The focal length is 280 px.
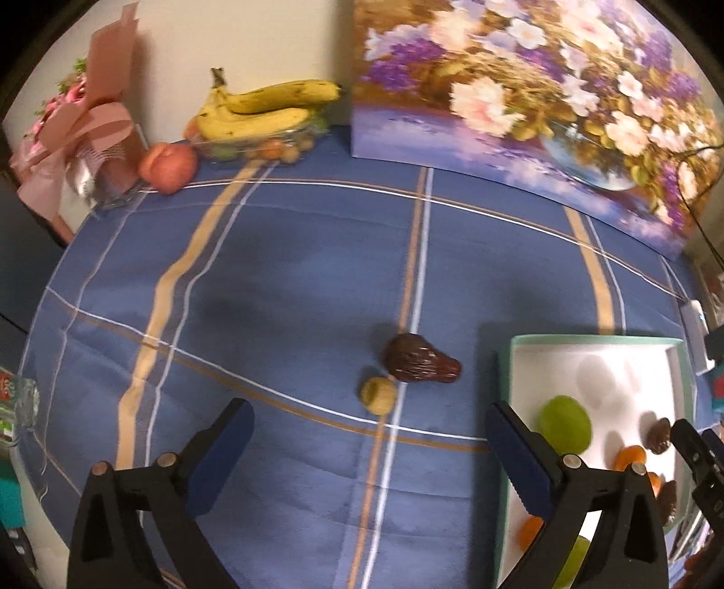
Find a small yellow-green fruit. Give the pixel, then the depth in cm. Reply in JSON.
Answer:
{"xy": [379, 395], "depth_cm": 17.0}

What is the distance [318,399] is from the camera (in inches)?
7.31

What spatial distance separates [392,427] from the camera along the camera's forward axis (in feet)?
0.584

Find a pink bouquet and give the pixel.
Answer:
(77, 136)

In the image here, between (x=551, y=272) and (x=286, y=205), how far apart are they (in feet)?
0.905

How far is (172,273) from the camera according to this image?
0.754 ft

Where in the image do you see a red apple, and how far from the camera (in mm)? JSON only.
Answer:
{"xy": [168, 166], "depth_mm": 258}

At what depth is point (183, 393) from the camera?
0.183 metres

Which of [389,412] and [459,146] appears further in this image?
[459,146]

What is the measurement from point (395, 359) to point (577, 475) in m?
0.128

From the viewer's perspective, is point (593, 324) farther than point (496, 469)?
Yes

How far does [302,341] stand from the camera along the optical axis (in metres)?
0.203

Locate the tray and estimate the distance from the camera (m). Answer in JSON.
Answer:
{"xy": [505, 363], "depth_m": 0.177}

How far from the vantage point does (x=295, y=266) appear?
0.230m

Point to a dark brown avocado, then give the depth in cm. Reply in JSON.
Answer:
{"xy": [419, 365], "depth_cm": 17.1}

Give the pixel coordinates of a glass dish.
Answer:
(253, 148)

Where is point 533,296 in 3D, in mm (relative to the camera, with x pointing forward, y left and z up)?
(214, -149, 19)

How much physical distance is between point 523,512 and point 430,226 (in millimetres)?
258

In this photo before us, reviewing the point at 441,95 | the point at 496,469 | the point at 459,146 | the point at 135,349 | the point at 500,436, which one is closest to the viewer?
the point at 500,436

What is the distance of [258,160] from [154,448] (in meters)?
0.354

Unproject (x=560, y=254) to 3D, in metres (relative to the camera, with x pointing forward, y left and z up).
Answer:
(0.235, -0.206, 0.067)

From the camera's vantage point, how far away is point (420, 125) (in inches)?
10.01

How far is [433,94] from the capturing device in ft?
0.724
